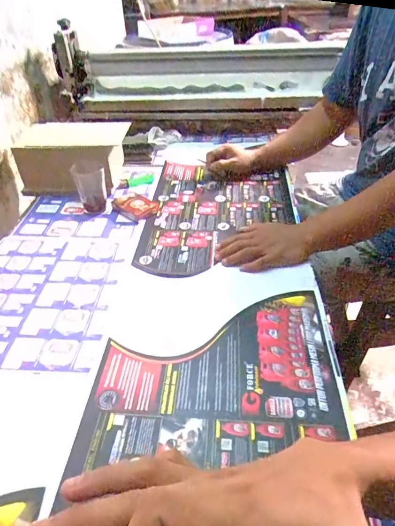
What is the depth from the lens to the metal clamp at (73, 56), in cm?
104.8
